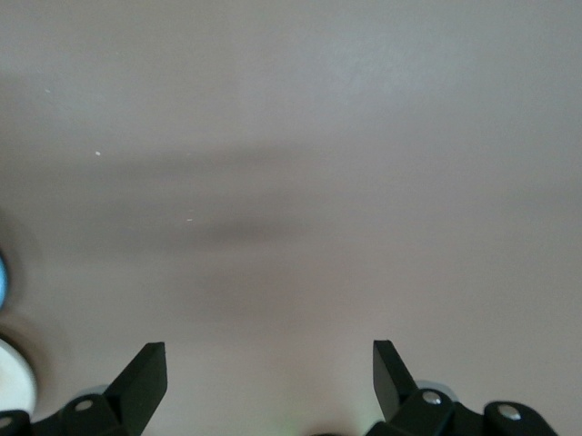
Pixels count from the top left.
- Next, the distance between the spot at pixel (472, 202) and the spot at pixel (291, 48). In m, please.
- 0.331 m
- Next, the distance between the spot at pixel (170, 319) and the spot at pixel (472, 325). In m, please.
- 0.498 m
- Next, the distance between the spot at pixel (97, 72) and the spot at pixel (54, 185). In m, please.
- 0.184 m
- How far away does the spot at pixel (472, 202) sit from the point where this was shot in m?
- 0.506 m
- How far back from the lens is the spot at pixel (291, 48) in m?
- 0.454 m
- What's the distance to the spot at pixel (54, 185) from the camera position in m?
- 0.523 m
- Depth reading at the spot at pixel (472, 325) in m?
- 0.569 m
